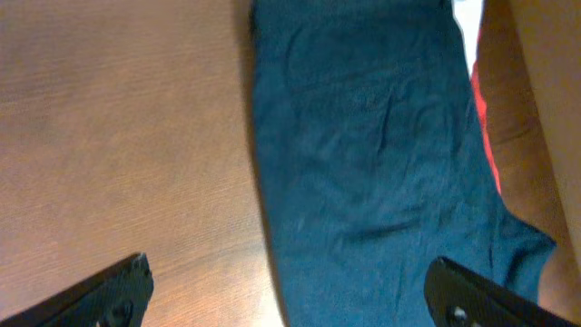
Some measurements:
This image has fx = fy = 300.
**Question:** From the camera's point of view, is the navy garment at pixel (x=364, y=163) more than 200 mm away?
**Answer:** yes

